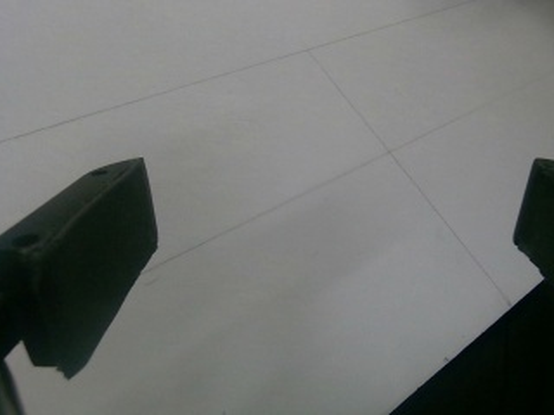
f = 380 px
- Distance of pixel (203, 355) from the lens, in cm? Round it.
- Close to 16 centimetres.
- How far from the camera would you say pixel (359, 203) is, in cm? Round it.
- Roughly 20 centimetres.
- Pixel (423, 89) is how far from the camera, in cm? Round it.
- The depth is 25 centimetres.
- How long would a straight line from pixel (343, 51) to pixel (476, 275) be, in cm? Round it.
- About 17 centimetres.
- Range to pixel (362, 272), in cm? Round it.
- About 19 centimetres from the camera.
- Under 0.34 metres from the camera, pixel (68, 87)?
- yep
